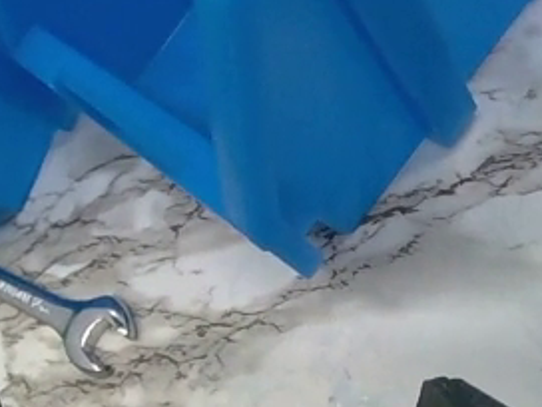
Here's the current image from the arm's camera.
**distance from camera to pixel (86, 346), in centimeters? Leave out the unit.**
28.7

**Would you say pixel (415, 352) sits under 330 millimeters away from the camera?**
yes

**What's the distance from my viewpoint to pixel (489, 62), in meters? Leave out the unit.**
0.257

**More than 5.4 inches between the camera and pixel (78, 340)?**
yes

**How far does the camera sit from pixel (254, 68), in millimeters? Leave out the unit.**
174

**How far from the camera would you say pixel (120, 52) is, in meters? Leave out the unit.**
0.319

